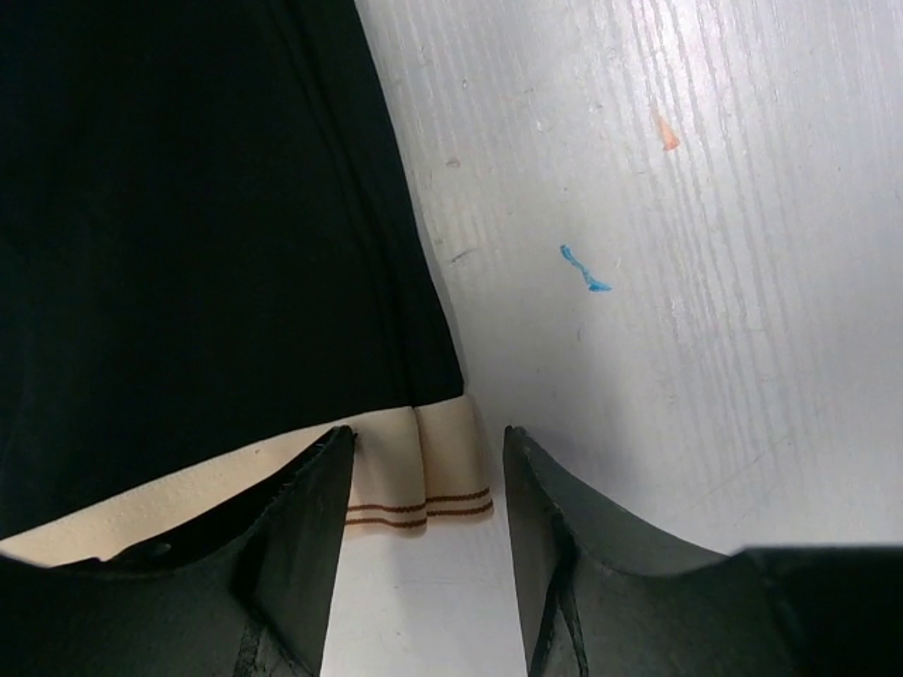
Counting only the direction the gripper points, the black cloth at (217, 289) is ahead of the jaw tips by 3.6 cm.
In the left-right direction, the black cloth at (217, 289) is displaced from the claw by 6.1 cm left.
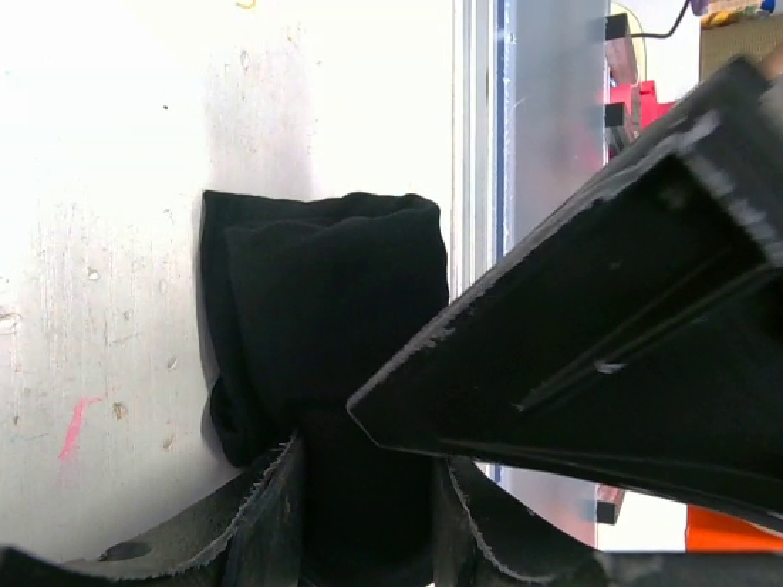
Counting only the direction the gripper points, the black cloth at (317, 287) is ahead of the jaw tips by 1.4 cm.
In the left-right direction, the black cloth at (317, 287) is displaced from the claw by 1.1 cm left.
